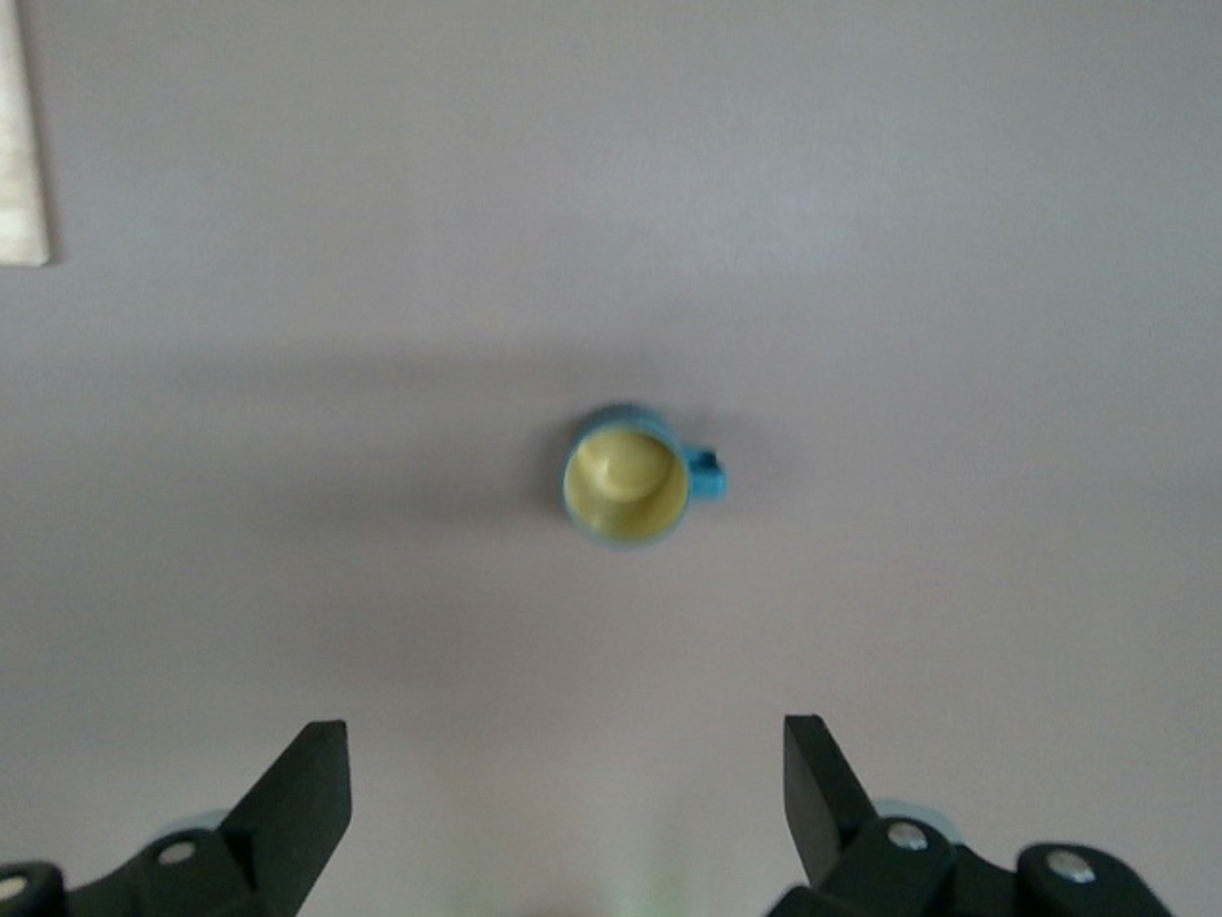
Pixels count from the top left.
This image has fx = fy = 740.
1. Teleop here, how wide is the cup so I can set the jaws, in inches? No need to be exact. Number only.
4
2. Please report the distance between the lens and the cup. Report lengths in inches. No need to be exact. Number only.
22
